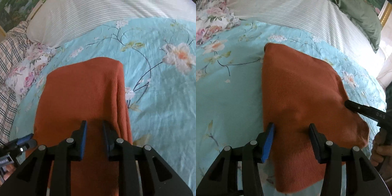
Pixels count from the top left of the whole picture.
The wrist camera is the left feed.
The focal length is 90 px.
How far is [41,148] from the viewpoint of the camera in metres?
0.062

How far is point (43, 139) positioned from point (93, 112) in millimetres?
119

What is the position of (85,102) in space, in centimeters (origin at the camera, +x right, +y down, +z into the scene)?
(-2.0, 0.6, 14.8)

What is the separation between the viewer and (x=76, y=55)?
0.335m

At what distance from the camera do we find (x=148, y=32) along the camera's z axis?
212mm

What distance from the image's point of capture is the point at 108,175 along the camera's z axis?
83 millimetres

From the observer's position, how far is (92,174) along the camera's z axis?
0.293 ft

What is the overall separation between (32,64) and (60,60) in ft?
0.829

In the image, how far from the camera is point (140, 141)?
111mm

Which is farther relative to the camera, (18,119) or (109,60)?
(18,119)

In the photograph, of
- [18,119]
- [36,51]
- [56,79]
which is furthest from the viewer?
[36,51]

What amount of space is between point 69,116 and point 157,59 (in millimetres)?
225

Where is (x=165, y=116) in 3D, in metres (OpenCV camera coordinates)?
(0.100, 0.027, 0.107)

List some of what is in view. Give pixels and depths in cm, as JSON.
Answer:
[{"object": "pink floral cloth", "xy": [27, 72], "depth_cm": 43.9}]

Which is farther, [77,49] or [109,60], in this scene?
[77,49]

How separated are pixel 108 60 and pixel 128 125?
0.123 metres

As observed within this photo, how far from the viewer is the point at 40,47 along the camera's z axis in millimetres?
523

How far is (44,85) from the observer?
0.358 meters
